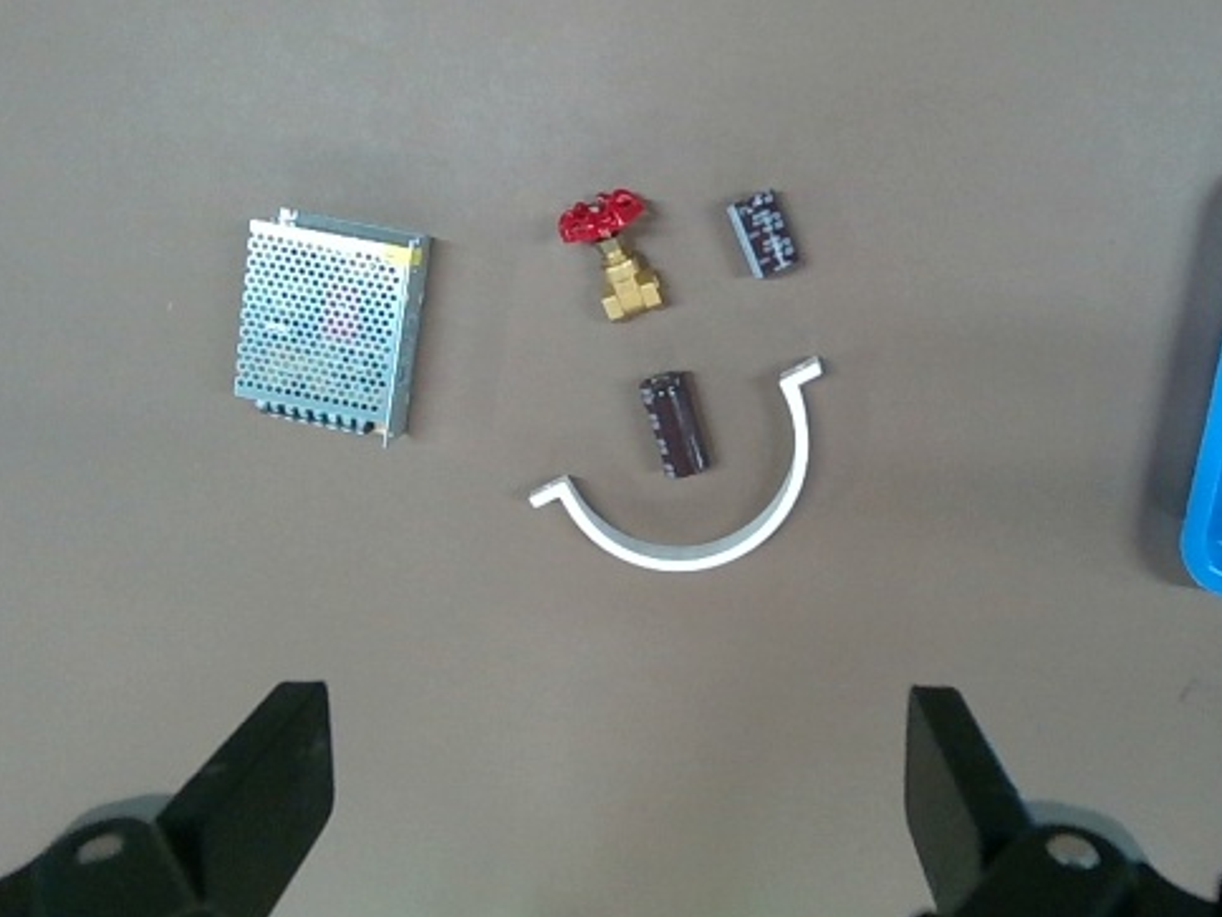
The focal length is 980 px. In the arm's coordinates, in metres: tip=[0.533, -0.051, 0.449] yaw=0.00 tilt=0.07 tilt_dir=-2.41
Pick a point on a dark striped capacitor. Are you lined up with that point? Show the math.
Dark striped capacitor: at (667, 395)
Where the gripper would land: (701, 370)
Error right in the image ≈ -0.020 m
Error up in the image ≈ -0.012 m
Image right, in the arm's axes = (cos(yaw), sin(yaw)) = (cos(0.00), sin(0.00)) = (1.000, 0.000)
Image up, in the arm's axes = (-sin(yaw), cos(yaw)) = (0.000, 1.000)
Move = error right × image right + error up × image up = -0.020 × (1.000, 0.000) + (-0.012) × (0.000, 1.000) = (-0.020, -0.012) m
New position = tip + move = (0.533, -0.051) + (-0.020, -0.012) = (0.513, -0.063) m
Length of the move = √((-0.020)² + (-0.012)²) = 0.023 m
Lined up (within 0.02 m)? 0.023 ≥ 0.02, so no
